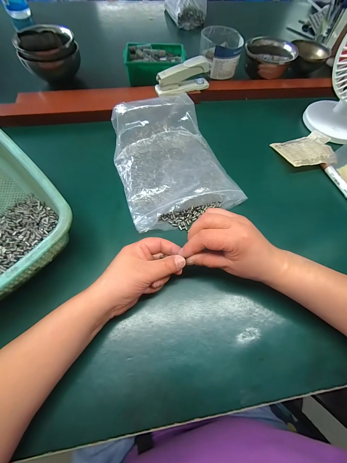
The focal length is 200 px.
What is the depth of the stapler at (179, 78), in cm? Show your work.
Edge pixels: (156, 78), (209, 70)
Physical span ~ 11.9 cm
Apparent span = sqrt((209 - 156)**2 + (78 - 70)**2) = 54 px
Depth = focal length * physical span / apparent span = 200 * 11.9 / 54 = 44.1 cm
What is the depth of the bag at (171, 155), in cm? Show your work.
Edge pixels: (127, 103), (186, 229)
Physical span ~ 24.5 cm
Apparent span = sqrt((186 - 127)**2 + (229 - 103)**2) = 139 px
Depth = focal length * physical span / apparent span = 200 * 24.5 / 139 = 35.3 cm
